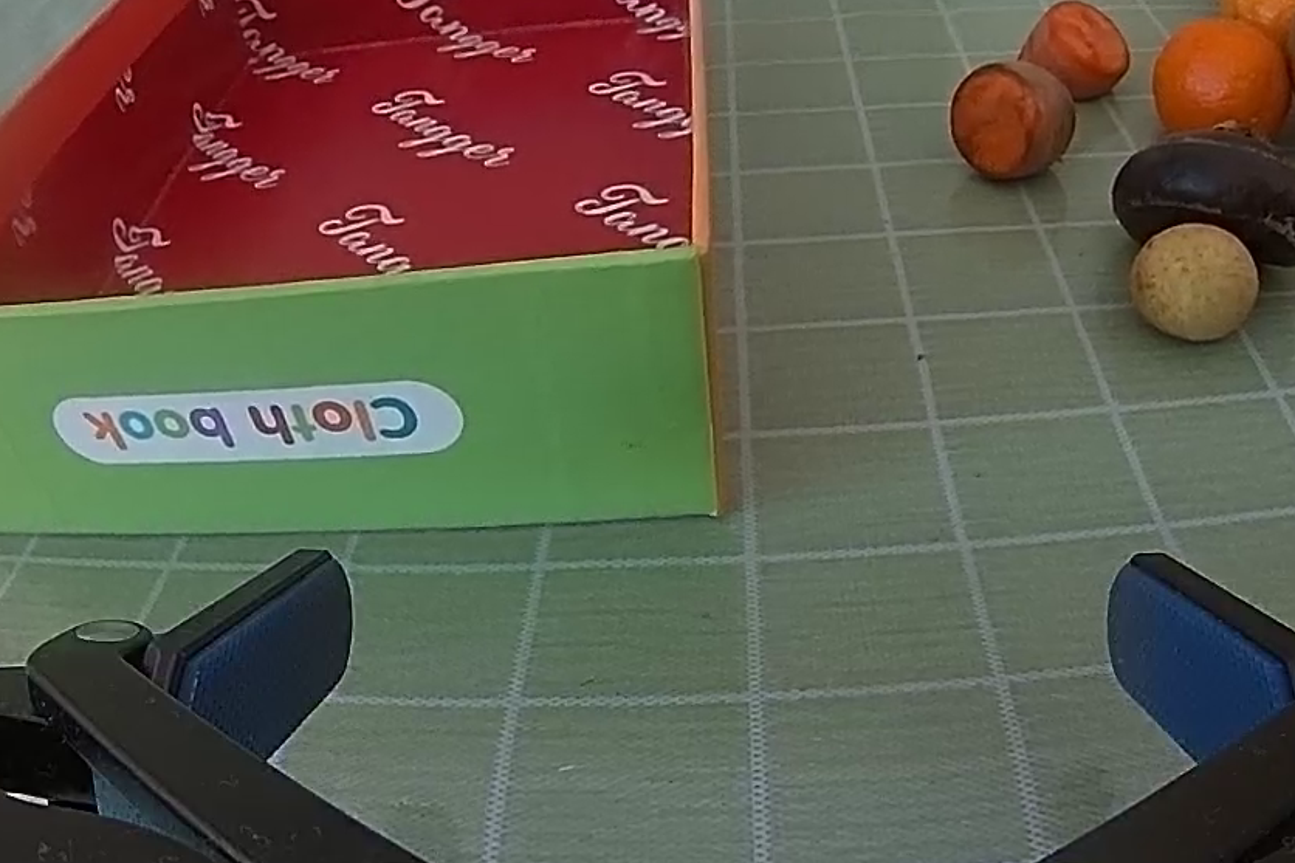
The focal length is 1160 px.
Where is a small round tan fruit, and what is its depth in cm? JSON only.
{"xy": [1195, 279], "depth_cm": 22.7}
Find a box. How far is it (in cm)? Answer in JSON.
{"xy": [343, 230], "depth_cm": 29.0}
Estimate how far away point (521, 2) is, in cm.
38.5
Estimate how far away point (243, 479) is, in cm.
19.2
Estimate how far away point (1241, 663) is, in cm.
9.9
